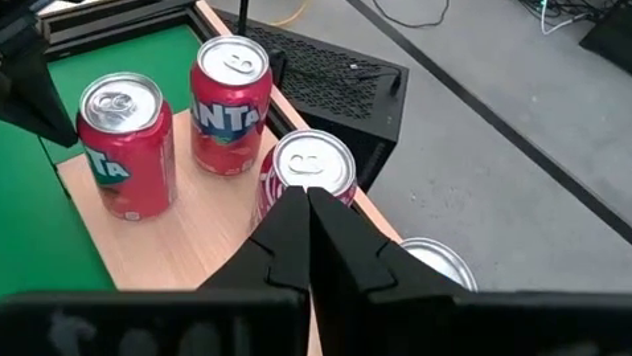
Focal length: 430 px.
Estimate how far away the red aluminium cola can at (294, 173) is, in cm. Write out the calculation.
Actual size ≈ 6.4 cm
Edge pixels: (259, 181), (354, 160)
Apparent size = √((354 − 259)² + (181 − 160)²) = 97 px
Distance from the camera = focal length × actual size / apparent size = 430 × 6.4 / 97 = 28.4 cm
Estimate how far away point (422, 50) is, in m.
1.999
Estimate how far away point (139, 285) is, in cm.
33.7
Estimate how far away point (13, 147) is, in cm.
44.8
